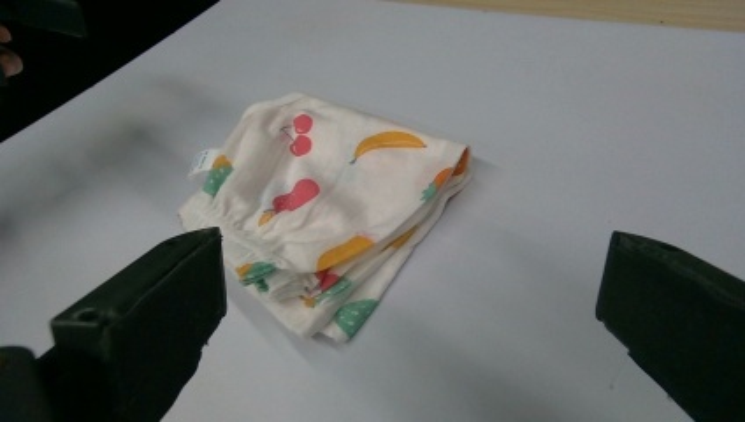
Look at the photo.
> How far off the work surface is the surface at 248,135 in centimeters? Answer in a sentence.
Measured up from the work surface, the surface at 248,135 is at 3.5 centimetres.
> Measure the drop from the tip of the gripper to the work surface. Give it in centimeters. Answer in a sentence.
The tool tip's height over the work surface is 7.9 centimetres.
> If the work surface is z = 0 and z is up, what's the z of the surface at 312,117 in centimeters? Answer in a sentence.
The surface at 312,117 is 2.3 centimetres above the work surface.
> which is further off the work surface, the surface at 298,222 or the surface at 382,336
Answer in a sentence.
The one that's higher is the surface at 298,222.
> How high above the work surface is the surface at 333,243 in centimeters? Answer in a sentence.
The surface at 333,243 is 2.1 centimetres above the work surface.
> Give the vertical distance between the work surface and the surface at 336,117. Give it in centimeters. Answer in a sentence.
The surface at 336,117 is 1.8 centimetres above the work surface.
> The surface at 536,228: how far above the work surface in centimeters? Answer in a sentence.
Relative to the work surface, the height of the surface at 536,228 is 0.0 centimetres.
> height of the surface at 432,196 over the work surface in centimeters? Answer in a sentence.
Measured up from the work surface, the surface at 432,196 is at 1.6 centimetres.
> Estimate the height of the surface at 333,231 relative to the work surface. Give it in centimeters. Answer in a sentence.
Relative to the work surface, the height of the surface at 333,231 is 1.7 centimetres.
